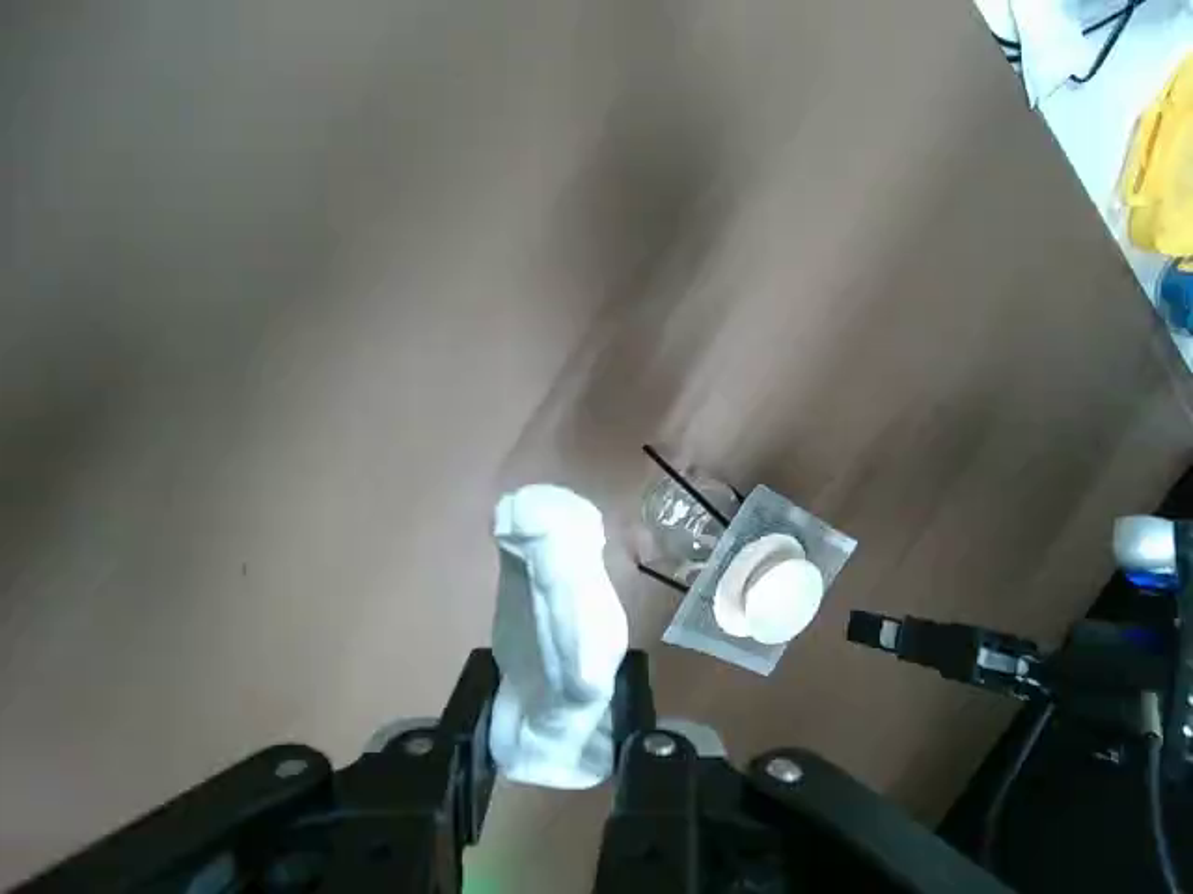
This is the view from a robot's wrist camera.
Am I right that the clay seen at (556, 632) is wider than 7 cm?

Nope

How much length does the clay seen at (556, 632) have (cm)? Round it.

6 cm

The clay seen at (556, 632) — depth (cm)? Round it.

13 cm

